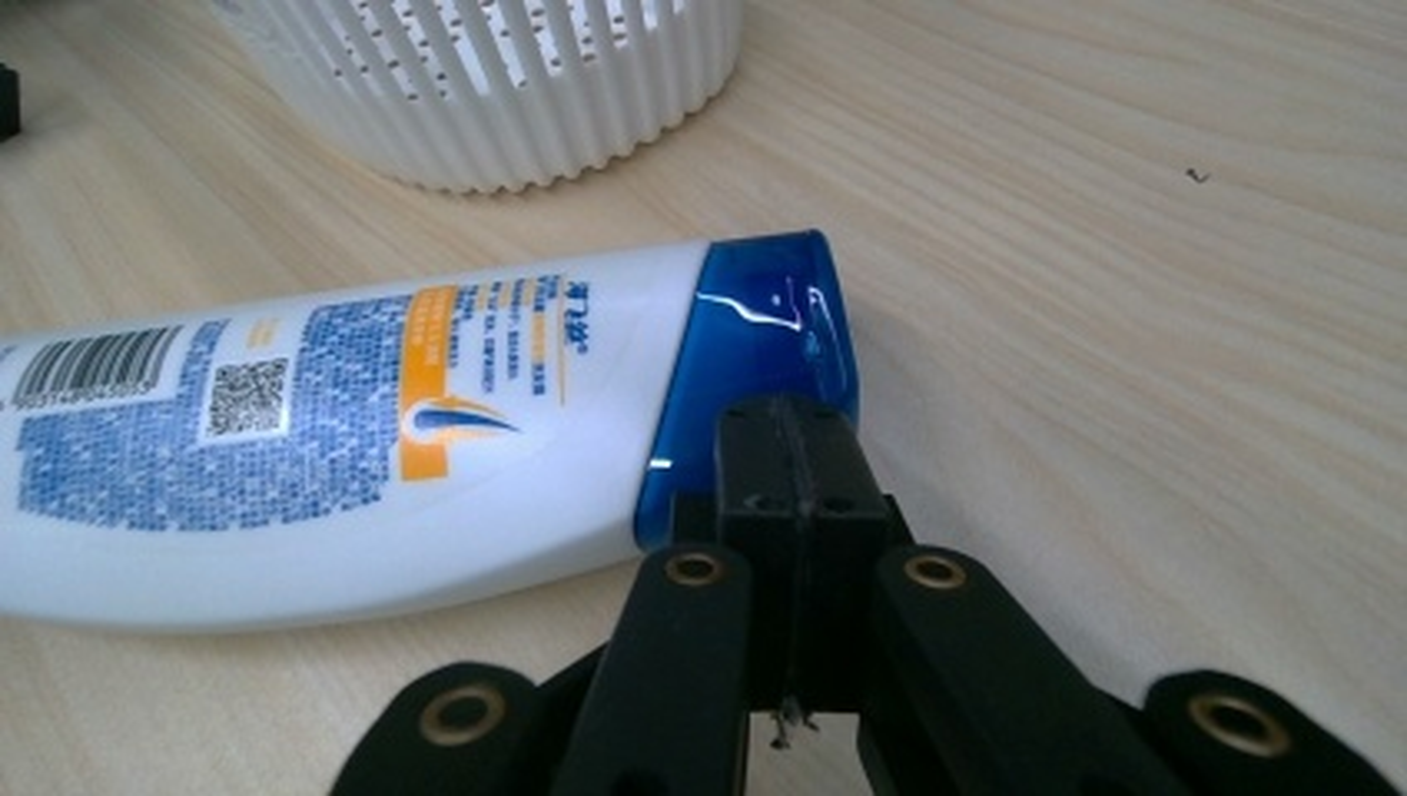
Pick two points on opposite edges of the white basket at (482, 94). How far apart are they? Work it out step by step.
Real size: about 10.4 cm
Edge pixels: (283, 96), (711, 96)
Size in pixels = 711 - 283 = 428 px
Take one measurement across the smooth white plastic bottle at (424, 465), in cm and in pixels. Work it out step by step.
Real size: about 5.4 cm
Edge pixels: (399, 286), (444, 601)
Size in pixels = sqrt((444 - 399)^2 + (601 - 286)^2) = 318 px
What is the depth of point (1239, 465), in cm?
12.9
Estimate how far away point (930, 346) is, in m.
0.149
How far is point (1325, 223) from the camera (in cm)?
15.3
